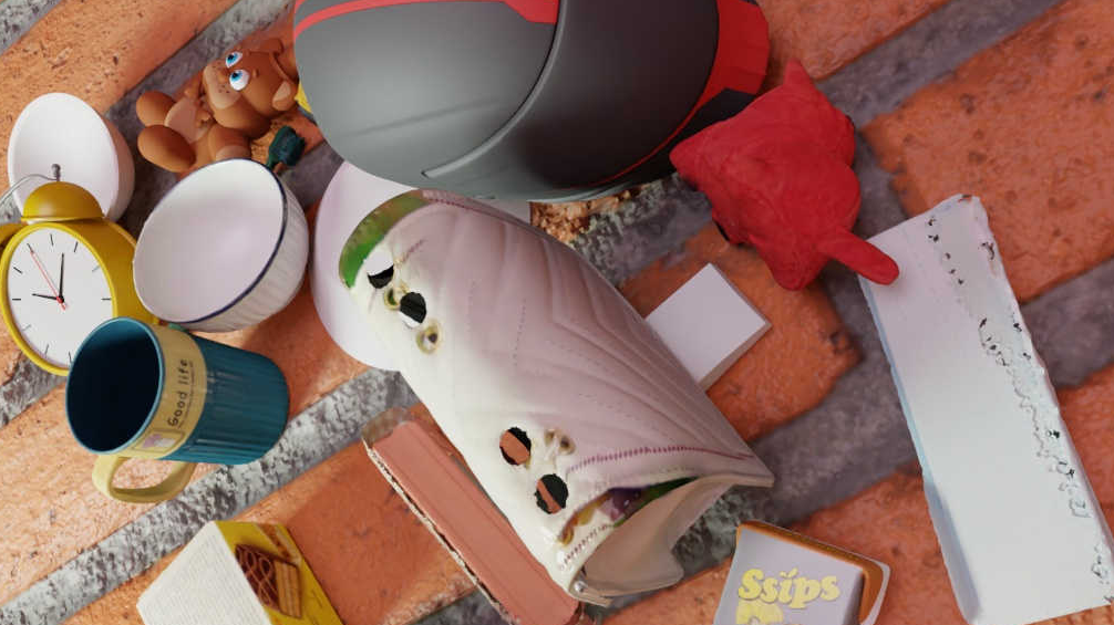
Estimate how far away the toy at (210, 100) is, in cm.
70.5
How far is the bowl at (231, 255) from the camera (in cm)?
67.0
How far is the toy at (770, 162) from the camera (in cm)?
49.8
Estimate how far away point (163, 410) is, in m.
0.607
